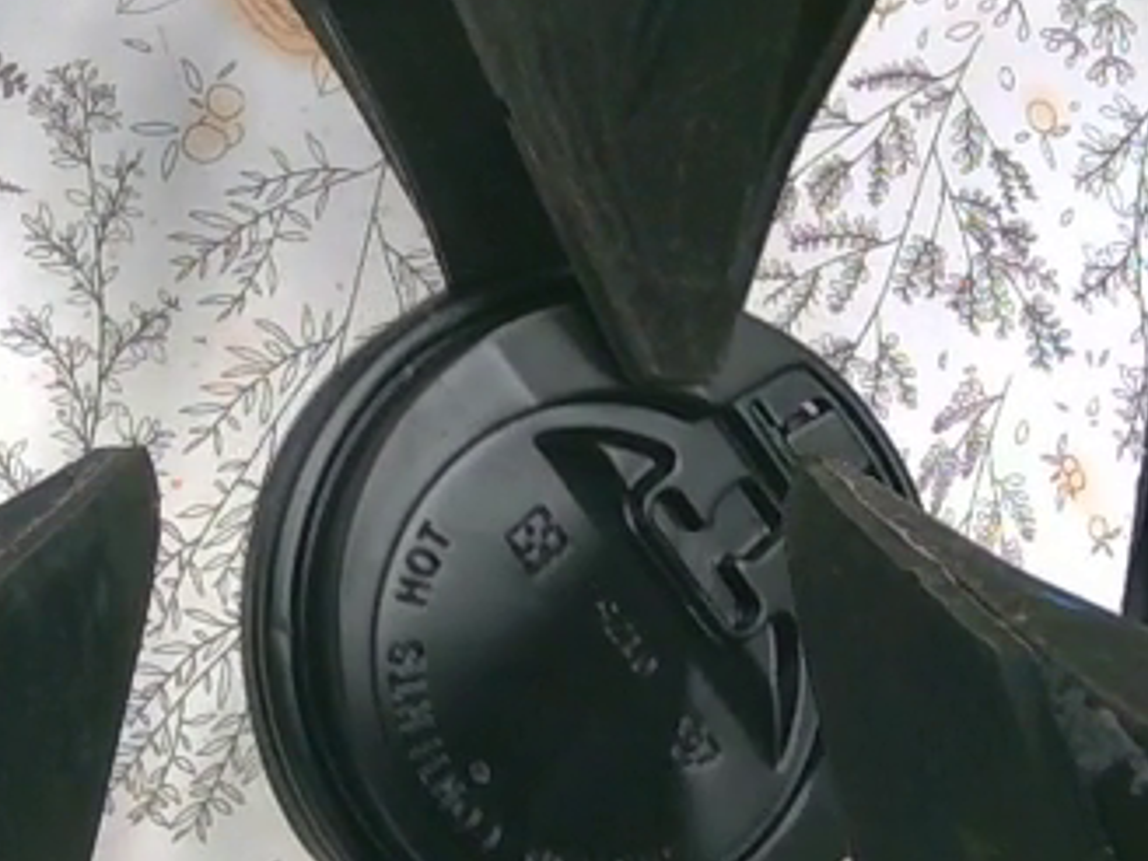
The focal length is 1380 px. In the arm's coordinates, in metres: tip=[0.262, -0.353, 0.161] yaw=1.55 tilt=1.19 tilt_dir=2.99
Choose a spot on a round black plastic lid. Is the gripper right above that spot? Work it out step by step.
Round black plastic lid: pixel (530, 677)
Where the gripper would land: (450, 498)
Error right in the image ≈ 0.010 m
Error up in the image ≈ -0.019 m
Image right, in the arm's axes = (cos(yaw), sin(yaw)) = (cos(1.55), sin(1.55)) = (0.021, 1.000)
Image up, in the arm's axes = (-sin(yaw), cos(yaw)) = (-1.000, 0.021)
Move = error right × image right + error up × image up = 0.010 × (0.021, 1.000) + (-0.019) × (-1.000, 0.021) = (0.019, 0.010) m
New position = tip + move = (0.262, -0.353) + (0.019, 0.010) = (0.281, -0.343) m
Distance to move = √(0.019² + 0.010²) = 0.021 m
Lined up (within 0.02 m)? 0.021 ≥ 0.02, so no
